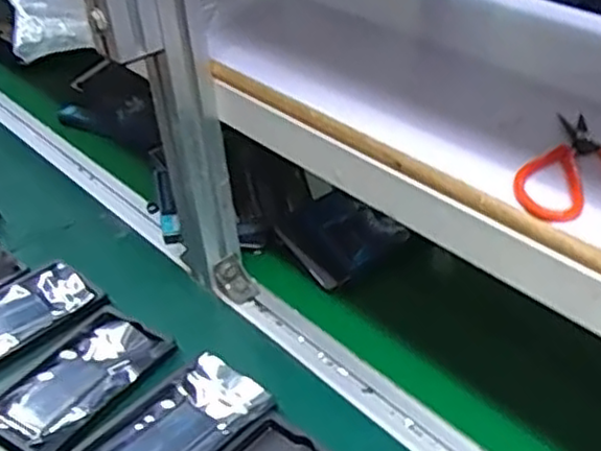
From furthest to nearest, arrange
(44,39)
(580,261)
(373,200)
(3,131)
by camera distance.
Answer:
1. (3,131)
2. (44,39)
3. (373,200)
4. (580,261)

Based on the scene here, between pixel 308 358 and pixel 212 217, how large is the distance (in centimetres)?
16.5

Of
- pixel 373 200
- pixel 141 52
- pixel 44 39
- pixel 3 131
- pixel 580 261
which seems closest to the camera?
pixel 580 261

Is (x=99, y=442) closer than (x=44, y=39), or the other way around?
(x=99, y=442)

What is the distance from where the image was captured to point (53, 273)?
29.61 inches

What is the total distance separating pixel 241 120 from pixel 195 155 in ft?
0.16

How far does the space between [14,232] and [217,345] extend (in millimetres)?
292

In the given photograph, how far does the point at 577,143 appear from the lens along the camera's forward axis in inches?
19.20

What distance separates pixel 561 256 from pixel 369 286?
326 millimetres

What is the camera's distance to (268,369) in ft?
2.22

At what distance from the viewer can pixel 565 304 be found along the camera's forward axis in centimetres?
42.3

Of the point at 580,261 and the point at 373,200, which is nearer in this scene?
the point at 580,261

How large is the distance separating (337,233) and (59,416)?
0.32 m

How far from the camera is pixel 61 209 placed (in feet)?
2.91

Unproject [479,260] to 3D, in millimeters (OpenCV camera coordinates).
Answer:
(114, 23, 465)

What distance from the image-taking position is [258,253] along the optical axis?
78.4 centimetres

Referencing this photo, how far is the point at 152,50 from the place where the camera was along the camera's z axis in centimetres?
59.0

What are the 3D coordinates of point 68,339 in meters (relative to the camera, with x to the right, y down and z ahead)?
(-0.213, 0.106, 0.678)

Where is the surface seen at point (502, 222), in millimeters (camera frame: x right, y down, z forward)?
(123, -1, 447)

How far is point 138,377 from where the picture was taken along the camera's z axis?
626mm

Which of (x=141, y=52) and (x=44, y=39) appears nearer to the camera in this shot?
(x=141, y=52)

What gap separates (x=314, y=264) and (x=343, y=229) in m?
0.05

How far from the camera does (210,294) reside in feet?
2.42
